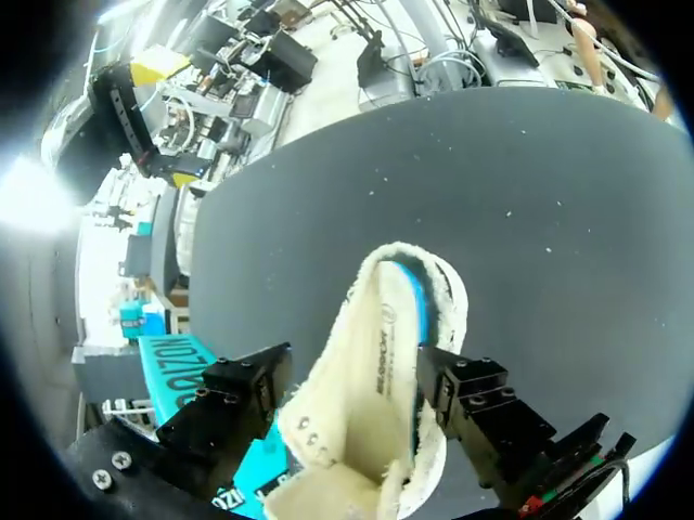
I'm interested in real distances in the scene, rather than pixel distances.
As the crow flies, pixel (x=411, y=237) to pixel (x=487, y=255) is 6.2 centimetres.
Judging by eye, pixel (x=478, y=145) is 14.8 centimetres from the camera.
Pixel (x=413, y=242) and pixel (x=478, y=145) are 10.0 centimetres apart.
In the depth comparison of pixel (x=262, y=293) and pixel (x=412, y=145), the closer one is pixel (x=412, y=145).
